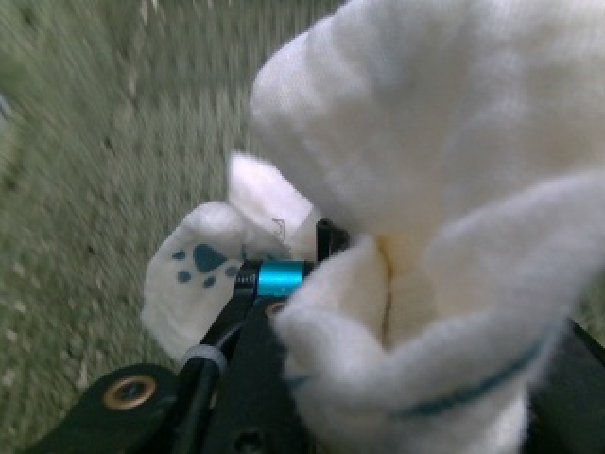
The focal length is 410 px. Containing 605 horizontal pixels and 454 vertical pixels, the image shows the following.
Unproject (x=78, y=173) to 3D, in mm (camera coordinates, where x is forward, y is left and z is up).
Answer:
(175, 90, 22)

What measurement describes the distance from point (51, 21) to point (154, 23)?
9.4 cm

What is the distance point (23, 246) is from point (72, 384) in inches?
2.40

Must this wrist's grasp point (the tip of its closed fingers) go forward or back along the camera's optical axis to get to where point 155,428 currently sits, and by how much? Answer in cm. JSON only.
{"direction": "back", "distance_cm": 5.9}

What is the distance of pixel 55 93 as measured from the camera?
0.159 metres

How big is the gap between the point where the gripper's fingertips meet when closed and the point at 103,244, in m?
0.131

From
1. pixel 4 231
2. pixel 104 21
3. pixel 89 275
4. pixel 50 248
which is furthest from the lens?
pixel 104 21

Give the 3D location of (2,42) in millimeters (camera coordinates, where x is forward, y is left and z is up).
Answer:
(129, 88, 55)

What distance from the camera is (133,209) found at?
19.5 centimetres

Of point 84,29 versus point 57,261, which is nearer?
point 57,261

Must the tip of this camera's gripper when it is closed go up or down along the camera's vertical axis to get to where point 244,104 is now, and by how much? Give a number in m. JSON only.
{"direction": "up", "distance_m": 0.071}

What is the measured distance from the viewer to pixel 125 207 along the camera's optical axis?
19.5cm

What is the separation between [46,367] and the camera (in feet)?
0.507

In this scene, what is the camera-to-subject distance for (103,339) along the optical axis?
172 millimetres

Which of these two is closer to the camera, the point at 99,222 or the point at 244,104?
the point at 99,222

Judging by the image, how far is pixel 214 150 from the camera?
20.6cm

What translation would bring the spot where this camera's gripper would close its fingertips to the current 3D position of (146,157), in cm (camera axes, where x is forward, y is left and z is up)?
(9.3, 9.5, 4.1)

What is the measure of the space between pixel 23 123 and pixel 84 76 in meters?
0.051

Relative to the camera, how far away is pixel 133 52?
231 millimetres

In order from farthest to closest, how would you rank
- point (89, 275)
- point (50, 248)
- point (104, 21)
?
point (104, 21) > point (89, 275) > point (50, 248)

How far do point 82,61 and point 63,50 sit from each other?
0.016m

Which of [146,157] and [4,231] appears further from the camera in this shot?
[146,157]

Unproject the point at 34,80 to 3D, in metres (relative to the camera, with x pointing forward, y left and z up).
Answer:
(0.146, 0.089, 0.049)

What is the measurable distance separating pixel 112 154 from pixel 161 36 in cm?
7.9

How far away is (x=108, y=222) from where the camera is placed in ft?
0.632

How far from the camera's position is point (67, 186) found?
0.545ft
